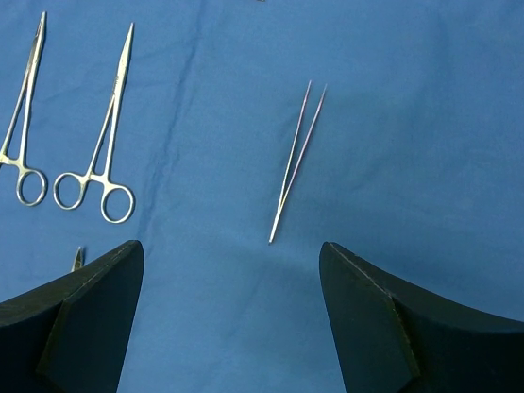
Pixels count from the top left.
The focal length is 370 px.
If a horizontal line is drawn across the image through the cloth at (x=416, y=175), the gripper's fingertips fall below it.
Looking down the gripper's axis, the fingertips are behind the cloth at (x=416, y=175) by 0.095 metres.
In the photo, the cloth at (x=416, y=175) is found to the right of the gripper.
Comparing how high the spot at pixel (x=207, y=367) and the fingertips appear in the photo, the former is lower.
